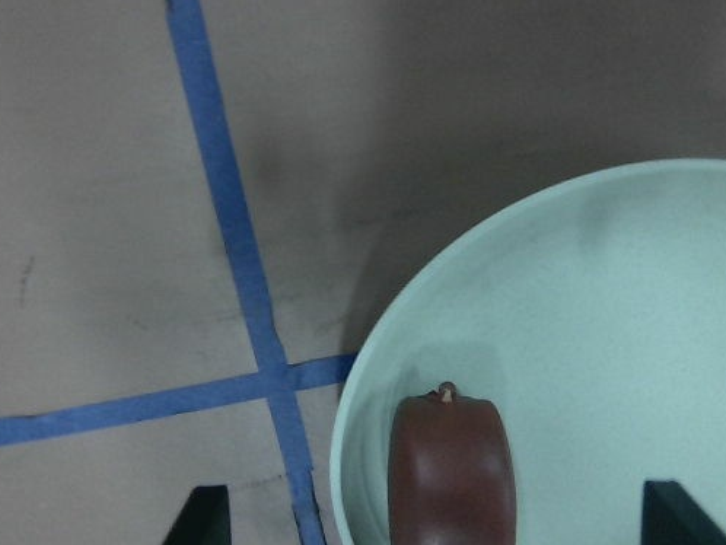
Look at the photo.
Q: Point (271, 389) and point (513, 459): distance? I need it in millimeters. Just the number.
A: 89
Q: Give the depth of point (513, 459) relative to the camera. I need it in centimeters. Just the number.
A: 24.0
